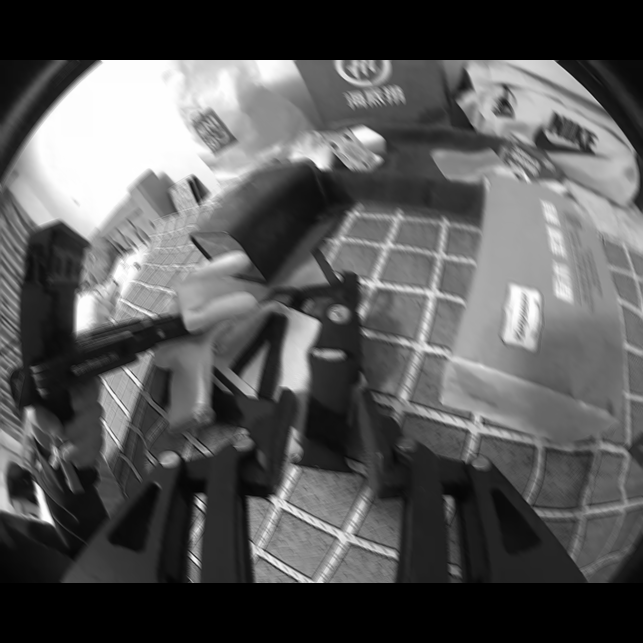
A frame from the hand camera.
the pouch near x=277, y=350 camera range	0.154 m
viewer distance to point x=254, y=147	0.338 m
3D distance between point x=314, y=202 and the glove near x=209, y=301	0.141 m
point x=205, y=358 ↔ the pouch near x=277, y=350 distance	0.052 m
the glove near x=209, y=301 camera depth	0.160 m
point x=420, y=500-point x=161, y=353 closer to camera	point x=420, y=500
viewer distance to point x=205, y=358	0.152 m
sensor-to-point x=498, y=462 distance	0.089 m
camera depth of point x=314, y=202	0.219 m
